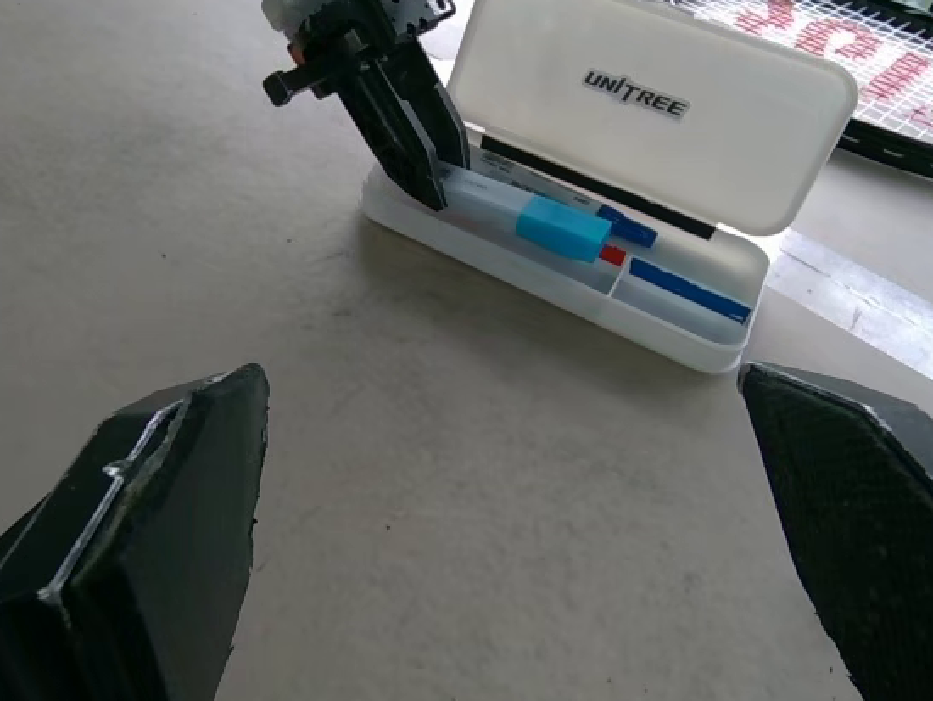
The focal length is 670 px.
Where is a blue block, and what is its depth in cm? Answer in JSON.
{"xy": [555, 226], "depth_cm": 29.0}
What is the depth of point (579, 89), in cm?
34.3
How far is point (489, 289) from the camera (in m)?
0.30
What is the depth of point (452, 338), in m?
0.28
